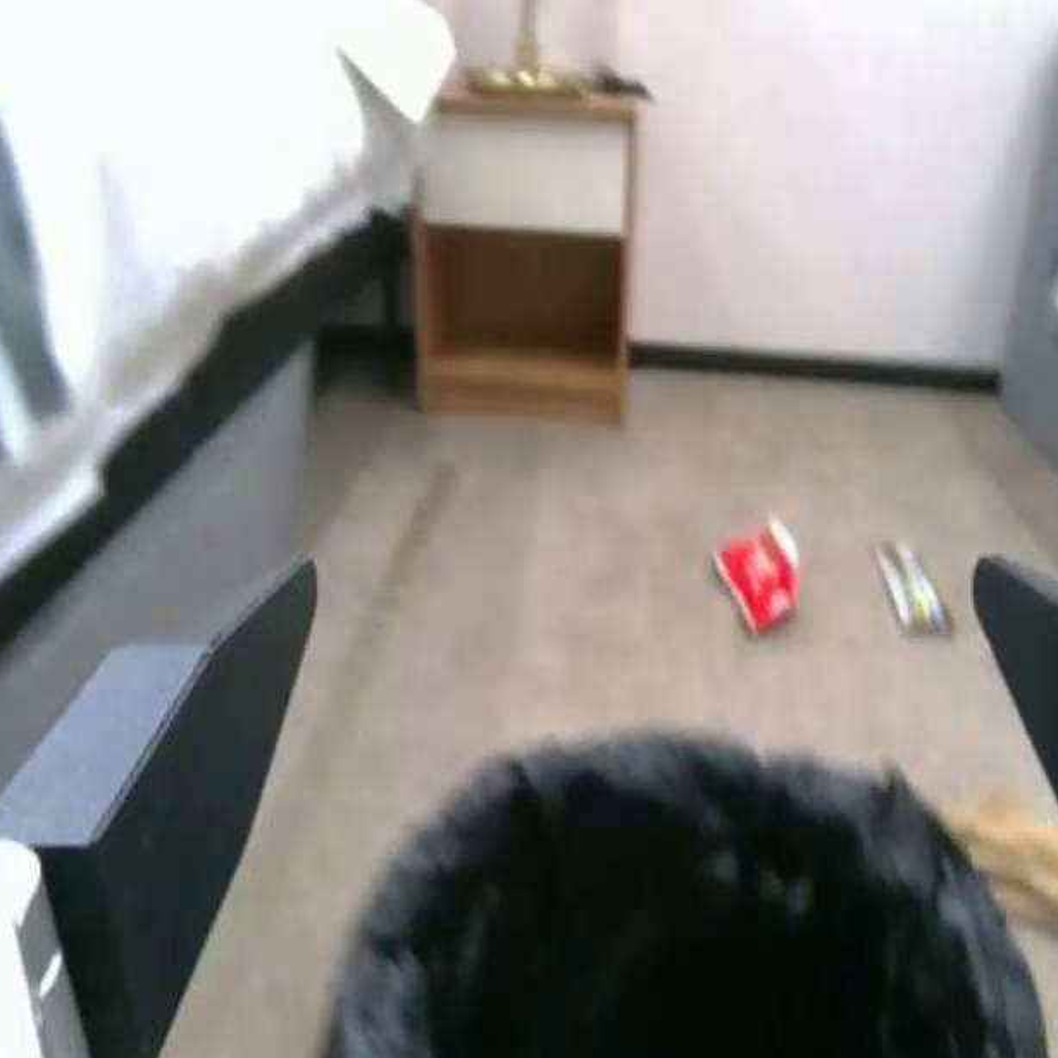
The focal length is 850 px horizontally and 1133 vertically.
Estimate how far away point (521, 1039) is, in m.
0.442
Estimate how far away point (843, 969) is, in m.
0.406
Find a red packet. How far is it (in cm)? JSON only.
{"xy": [757, 567], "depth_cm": 113.2}
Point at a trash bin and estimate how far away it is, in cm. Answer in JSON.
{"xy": [653, 929], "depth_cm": 45.4}
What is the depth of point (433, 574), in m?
1.179
